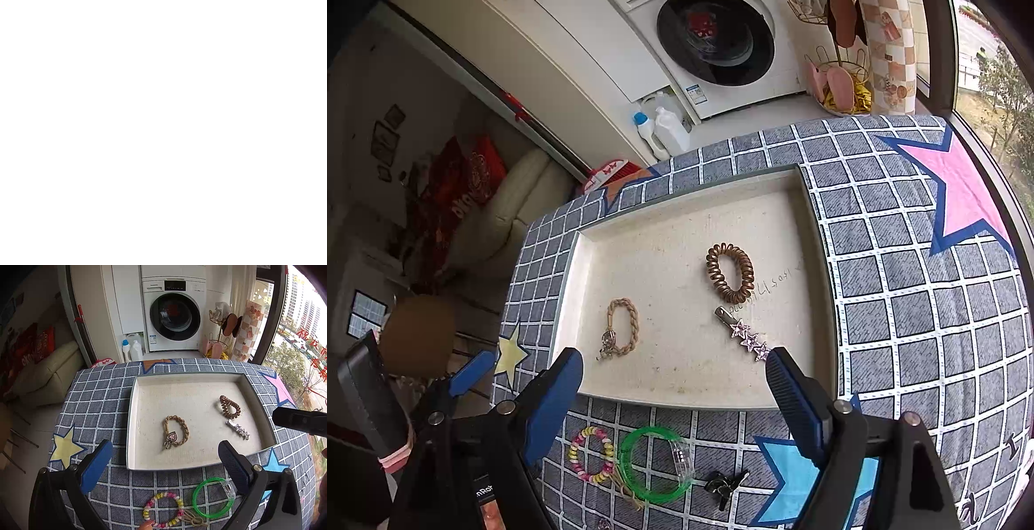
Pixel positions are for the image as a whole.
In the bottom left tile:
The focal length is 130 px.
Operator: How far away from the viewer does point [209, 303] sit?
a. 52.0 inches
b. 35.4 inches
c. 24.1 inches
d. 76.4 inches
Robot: b
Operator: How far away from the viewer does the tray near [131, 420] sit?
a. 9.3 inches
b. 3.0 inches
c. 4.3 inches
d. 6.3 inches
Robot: a
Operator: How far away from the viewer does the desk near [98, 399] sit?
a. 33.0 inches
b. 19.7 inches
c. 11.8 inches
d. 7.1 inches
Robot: c
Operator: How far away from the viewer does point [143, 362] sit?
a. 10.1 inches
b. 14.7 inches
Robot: b
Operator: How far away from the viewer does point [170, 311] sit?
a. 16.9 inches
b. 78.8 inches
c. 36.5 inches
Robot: c
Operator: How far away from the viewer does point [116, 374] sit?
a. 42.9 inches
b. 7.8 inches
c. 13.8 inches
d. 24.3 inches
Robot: c
